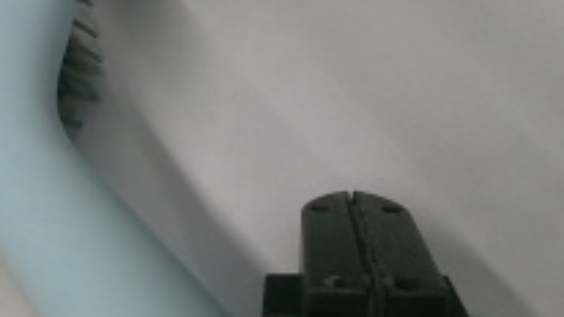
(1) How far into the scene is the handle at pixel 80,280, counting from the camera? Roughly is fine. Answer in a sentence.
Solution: In this image, the depth of the handle at pixel 80,280 is roughly 95 millimeters.
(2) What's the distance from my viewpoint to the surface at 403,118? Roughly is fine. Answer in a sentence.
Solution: The camera sees the surface at 403,118 at a depth of 123 millimeters.
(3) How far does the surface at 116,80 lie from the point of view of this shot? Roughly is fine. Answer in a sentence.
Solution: From where the picture was taken, the surface at 116,80 is about 137 millimeters away.
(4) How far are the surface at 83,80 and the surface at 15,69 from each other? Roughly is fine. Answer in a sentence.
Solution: Going straight from the surface at 83,80 to the surface at 15,69 covers 36 millimeters.
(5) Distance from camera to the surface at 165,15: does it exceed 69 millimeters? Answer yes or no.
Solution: yes
